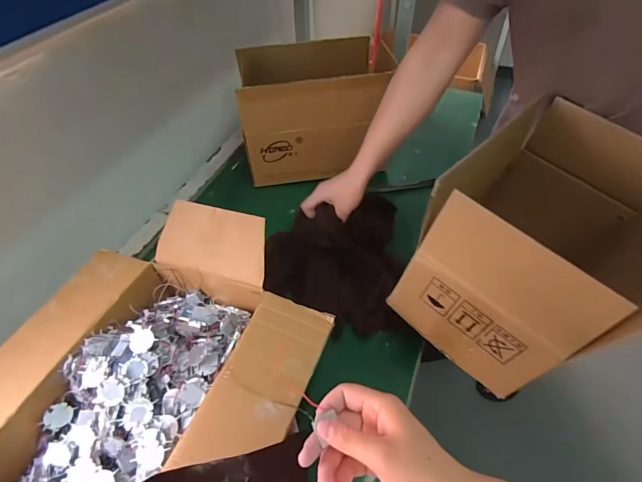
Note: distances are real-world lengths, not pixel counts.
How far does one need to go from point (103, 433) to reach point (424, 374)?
1464 millimetres

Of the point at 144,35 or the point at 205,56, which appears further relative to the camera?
the point at 205,56

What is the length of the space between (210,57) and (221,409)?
0.91m

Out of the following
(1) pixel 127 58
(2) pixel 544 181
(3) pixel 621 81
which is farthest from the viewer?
(1) pixel 127 58

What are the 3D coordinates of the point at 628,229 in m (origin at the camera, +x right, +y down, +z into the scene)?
(0.508, -0.019, 0.626)

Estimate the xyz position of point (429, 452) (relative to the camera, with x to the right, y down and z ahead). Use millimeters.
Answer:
(75, 146, 261)

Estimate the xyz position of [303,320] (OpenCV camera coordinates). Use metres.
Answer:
(-0.025, 0.113, 0.539)

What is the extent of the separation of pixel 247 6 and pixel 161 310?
87.2 cm

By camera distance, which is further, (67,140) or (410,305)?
(67,140)

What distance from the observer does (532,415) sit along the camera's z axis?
4.621ft

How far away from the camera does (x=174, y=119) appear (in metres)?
0.98

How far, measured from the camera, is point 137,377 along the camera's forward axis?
500mm

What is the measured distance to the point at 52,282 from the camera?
2.589ft

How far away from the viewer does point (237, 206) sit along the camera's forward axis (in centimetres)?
97.3

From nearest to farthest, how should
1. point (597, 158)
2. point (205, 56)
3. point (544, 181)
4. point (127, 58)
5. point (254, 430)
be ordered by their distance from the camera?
point (254, 430) < point (597, 158) < point (544, 181) < point (127, 58) < point (205, 56)

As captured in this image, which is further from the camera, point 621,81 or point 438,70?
point 438,70

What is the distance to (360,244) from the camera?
0.72 meters

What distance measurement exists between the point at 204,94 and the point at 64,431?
84.1 centimetres

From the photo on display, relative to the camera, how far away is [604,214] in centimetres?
64.7

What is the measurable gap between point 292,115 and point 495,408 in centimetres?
137.6

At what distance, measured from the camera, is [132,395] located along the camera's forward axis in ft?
1.62

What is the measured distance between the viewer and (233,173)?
1039 millimetres

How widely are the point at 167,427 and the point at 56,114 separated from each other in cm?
62.1
